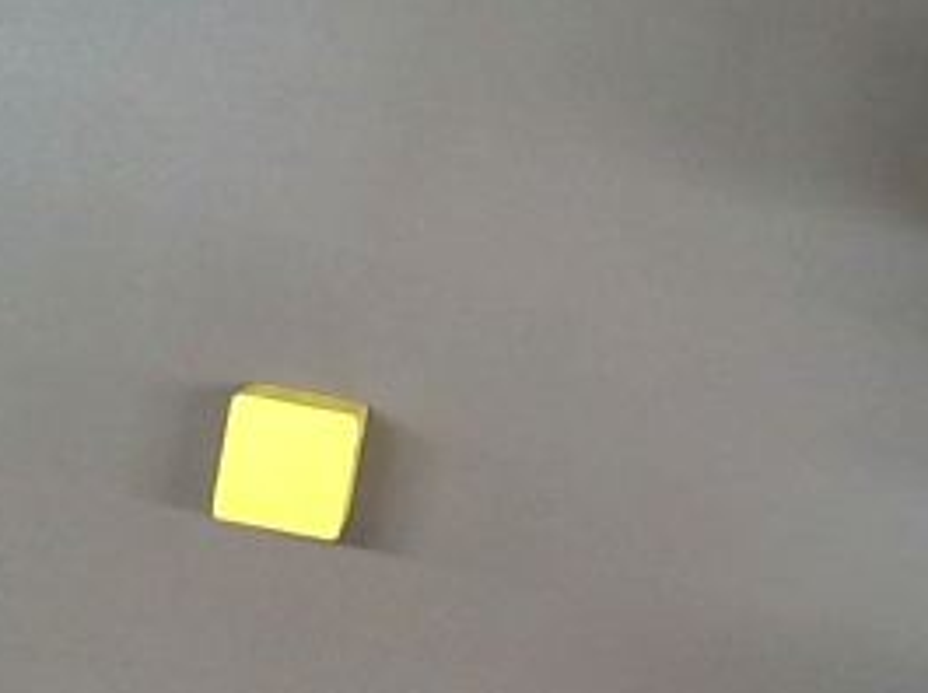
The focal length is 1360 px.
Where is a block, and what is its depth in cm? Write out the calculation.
Pixel: (295, 439)
Edges: (277, 529), (301, 394)
Size in pixels = sqrt((301 - 277)^2 + (529 - 394)^2) = 137 px
True size: about 5.2 cm
Depth = focal length * true size / size in pixels = 1360 * 5.2 / 137 = 51.6 cm
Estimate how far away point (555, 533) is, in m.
0.571
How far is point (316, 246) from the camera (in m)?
0.559
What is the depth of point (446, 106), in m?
0.551
